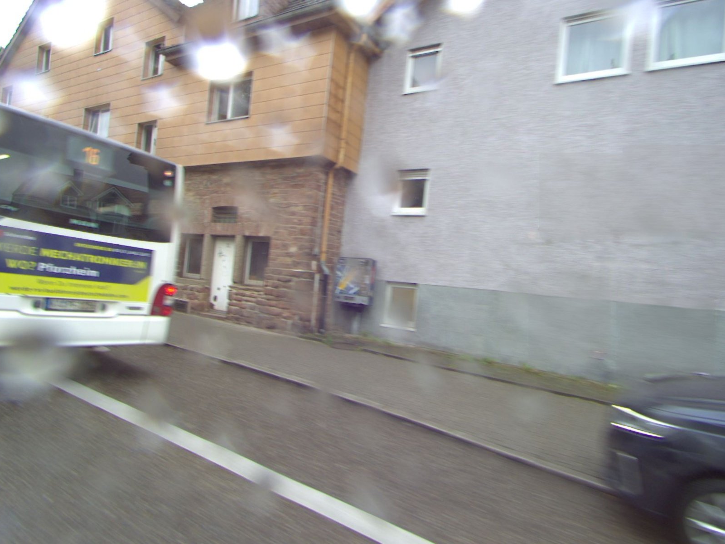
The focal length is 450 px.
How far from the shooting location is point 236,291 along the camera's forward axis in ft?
36.0

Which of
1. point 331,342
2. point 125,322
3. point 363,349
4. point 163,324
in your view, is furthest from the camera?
point 331,342

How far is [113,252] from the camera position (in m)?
5.10

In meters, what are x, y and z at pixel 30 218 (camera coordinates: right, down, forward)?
(-3.34, -0.51, 4.43)

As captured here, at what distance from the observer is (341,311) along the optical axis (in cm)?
1092

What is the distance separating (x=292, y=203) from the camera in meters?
10.3

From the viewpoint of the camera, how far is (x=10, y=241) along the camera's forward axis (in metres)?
4.33

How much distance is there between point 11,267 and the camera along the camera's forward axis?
14.2ft

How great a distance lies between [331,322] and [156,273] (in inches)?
231

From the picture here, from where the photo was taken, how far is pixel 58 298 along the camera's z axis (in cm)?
467

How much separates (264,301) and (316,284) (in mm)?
1405

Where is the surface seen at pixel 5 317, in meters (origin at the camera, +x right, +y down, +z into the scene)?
(-3.53, 0.43, 4.31)

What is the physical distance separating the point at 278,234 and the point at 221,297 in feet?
8.32

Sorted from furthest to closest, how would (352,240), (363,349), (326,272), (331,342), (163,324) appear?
(352,240) → (326,272) → (331,342) → (363,349) → (163,324)

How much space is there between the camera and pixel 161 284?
5591 millimetres

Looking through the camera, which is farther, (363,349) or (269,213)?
(269,213)

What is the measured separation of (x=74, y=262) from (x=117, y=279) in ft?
1.63

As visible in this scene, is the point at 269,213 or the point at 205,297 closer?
the point at 269,213

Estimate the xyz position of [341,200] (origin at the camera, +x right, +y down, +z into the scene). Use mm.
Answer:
(-521, -1697, 11026)

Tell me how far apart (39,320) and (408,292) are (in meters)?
7.25

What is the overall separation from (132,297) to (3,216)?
1.50 metres

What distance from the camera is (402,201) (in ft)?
39.3
